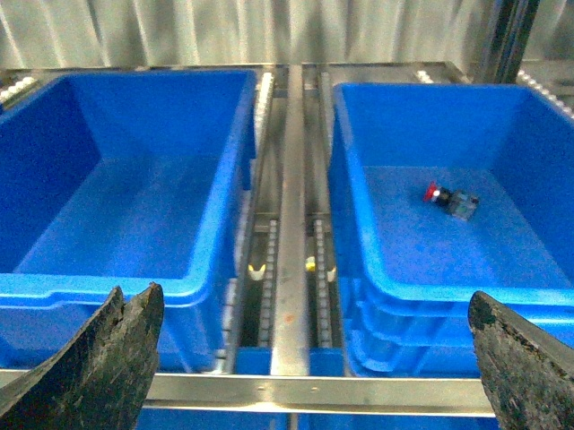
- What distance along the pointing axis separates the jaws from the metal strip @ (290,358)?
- 17.6 cm ahead.
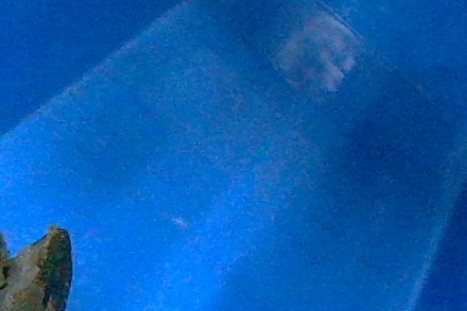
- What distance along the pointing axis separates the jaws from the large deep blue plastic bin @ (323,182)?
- 32.7 cm ahead.
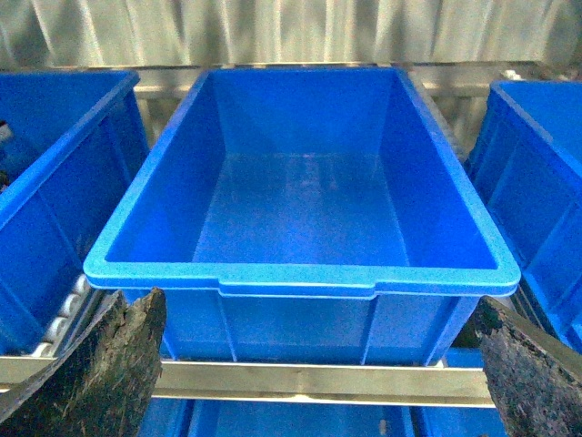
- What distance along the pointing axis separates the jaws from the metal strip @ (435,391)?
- 15.9 cm ahead.
